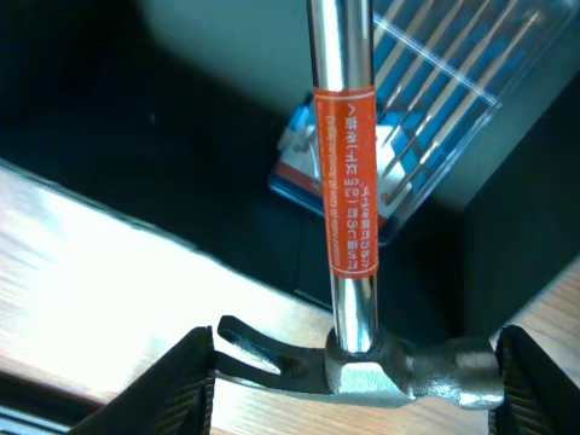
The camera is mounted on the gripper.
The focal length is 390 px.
Q1. Which one's nearer, the spot at (41, 166) or the spot at (202, 318)?
1) the spot at (202, 318)
2) the spot at (41, 166)
A1. 2

Q2. Between the spot at (10, 230) and the spot at (464, 100), what's closest to the camera?
1) the spot at (464, 100)
2) the spot at (10, 230)
A2. 1

Q3. Give me the range from the camera to the spot at (509, 98).
1) 8.4 cm
2) 17.7 cm
A3. 2

